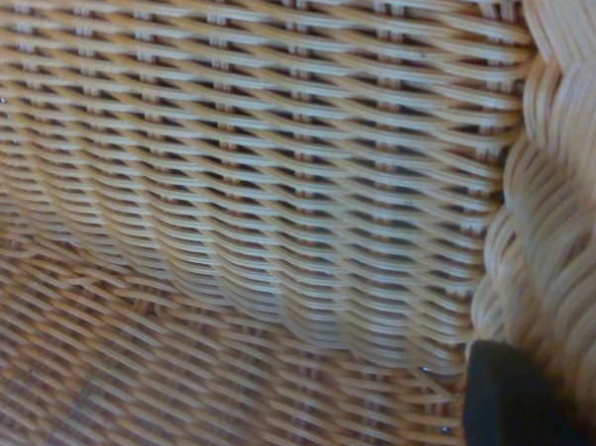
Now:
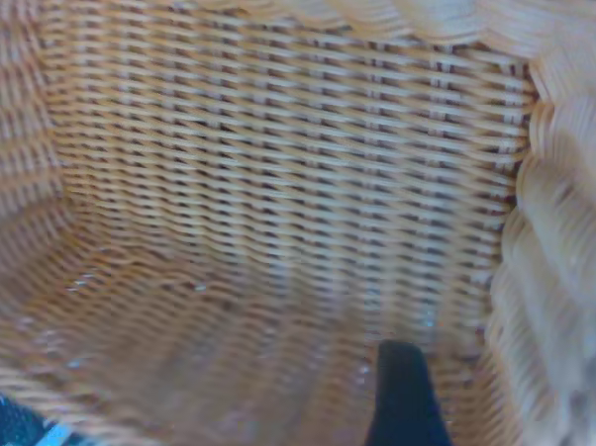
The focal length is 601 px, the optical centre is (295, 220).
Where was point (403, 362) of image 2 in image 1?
on the gripper
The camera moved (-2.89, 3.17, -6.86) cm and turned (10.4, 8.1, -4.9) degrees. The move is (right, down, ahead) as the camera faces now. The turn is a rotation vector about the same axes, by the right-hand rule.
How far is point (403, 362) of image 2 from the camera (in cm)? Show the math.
Match in image 1: it moves with the camera, so can't triangulate
Depth ≈ 11.2 cm
